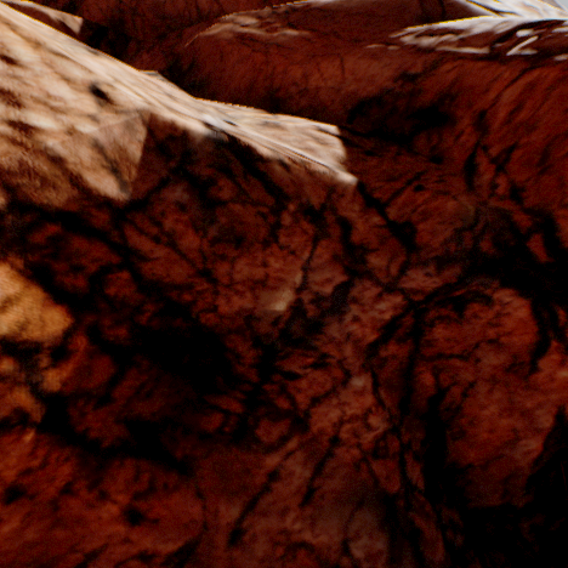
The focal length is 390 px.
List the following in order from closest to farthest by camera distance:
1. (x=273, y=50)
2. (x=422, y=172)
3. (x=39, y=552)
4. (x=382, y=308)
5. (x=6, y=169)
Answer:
(x=6, y=169) → (x=39, y=552) → (x=382, y=308) → (x=422, y=172) → (x=273, y=50)

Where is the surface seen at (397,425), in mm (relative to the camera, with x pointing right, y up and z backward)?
(1480, -1880, -5148)

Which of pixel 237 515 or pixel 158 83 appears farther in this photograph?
pixel 158 83

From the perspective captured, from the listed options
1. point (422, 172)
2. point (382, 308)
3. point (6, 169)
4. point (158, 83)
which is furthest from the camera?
point (422, 172)

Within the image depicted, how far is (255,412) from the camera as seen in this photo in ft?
15.2

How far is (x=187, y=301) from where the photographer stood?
14.3ft

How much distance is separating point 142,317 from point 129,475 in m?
1.72

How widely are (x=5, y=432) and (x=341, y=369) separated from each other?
3635 mm

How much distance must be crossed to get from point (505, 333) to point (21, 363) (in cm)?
594

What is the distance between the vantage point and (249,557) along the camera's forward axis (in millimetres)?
3913

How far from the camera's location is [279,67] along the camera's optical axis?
969 centimetres

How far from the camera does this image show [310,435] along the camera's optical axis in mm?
4516

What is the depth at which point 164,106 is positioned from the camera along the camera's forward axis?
5.03 m

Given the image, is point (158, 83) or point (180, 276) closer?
point (180, 276)

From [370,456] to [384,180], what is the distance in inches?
160

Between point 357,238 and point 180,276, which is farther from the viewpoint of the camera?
point 357,238

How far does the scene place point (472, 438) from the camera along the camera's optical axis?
5.43 m

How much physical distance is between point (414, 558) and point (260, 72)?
1017cm

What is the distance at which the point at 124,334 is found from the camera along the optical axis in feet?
13.1

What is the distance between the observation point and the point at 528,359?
5656 millimetres

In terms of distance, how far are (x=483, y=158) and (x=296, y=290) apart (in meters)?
3.87

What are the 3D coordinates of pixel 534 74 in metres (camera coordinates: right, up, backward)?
(3.49, 2.91, -6.20)

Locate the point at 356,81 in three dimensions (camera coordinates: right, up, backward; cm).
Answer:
(140, 401, -842)
